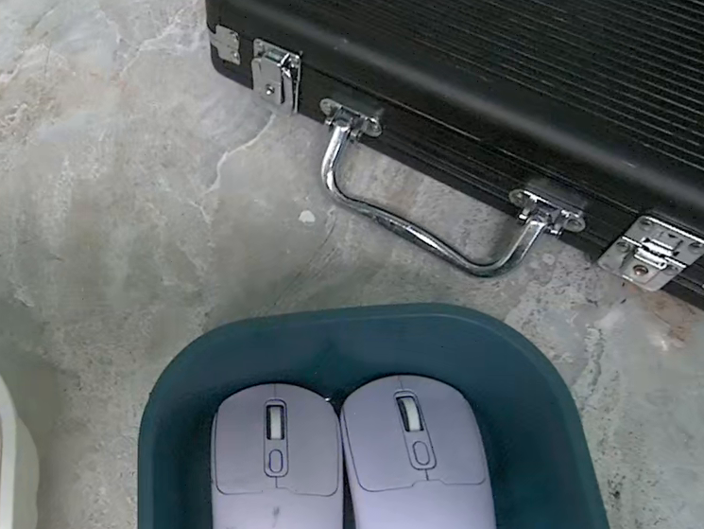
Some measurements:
Q1. Estimate the distance between the camera and pixel 42,400. In meters, please. Tell me briefly.
A1. Roughly 0.299 m from the viewpoint.

Q2. How much more remote from the camera is pixel 41,122 than pixel 128,426? In meters, please. Tell me briefly.
A2. I'd say 0.074 m.

Q3. what depth is pixel 202,400 at
In meters, please. Tell me briefly.
A3. I'd estimate 0.275 m.

Q4. More than 0.1 m between the camera and pixel 392,525? Write 1 for yes and 0 for no.
A4. 1

Q5. Which of pixel 94,216 and pixel 550,464 is at the greater distance from the camera? Tell me briefly.
A5. Pixel 94,216 is the farther one.

